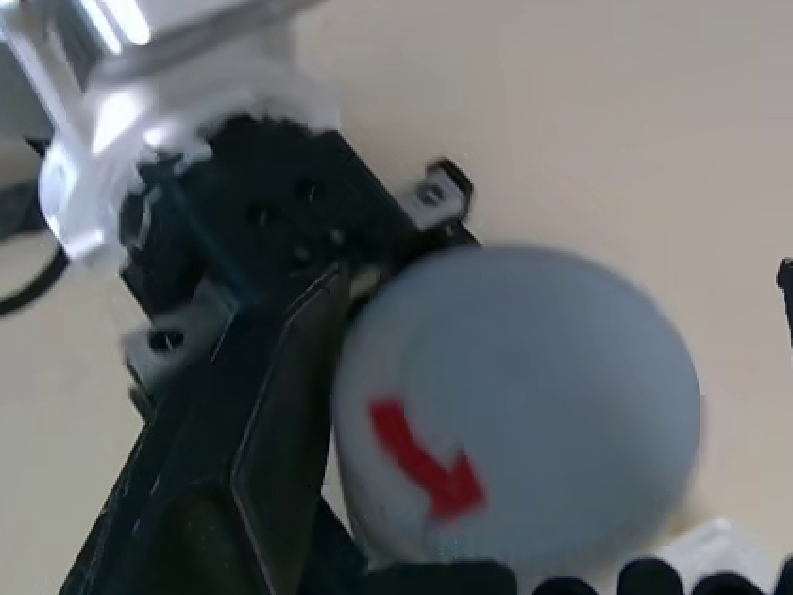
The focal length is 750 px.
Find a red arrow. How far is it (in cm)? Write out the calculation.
Position in the image: (454, 488)
Opposite edges: (389, 400), (465, 512)
Span in pixels = sqrt((465 - 389)**2 + (512 - 400)**2) = 135 px
Physical span ~ 2.0 cm
Distance = focal length * physical span / span in pixels = 750 * 2.0 / 135 = 11.1 cm
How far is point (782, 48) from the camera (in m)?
0.487
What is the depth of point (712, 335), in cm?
33.6
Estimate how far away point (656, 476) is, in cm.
10.8
